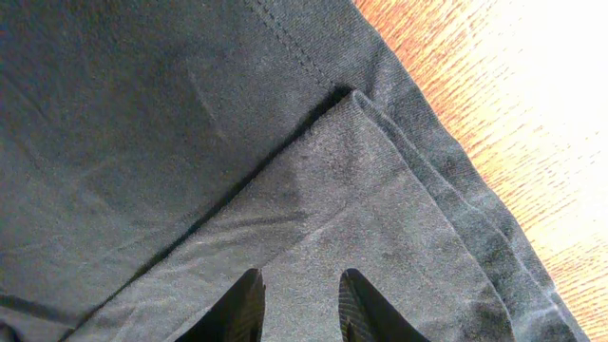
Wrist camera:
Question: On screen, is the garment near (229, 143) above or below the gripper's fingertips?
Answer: In the image, the garment near (229, 143) is above the gripper's fingertips.

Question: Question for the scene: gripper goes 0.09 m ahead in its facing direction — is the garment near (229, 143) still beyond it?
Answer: No.

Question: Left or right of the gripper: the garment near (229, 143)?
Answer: Compared with the jaws, the garment near (229, 143) is off to the left.

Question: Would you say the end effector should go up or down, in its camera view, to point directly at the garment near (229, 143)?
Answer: In this camera frame, the fingers aim at the garment near (229, 143) once they move up.

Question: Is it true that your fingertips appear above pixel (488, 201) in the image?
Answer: No.

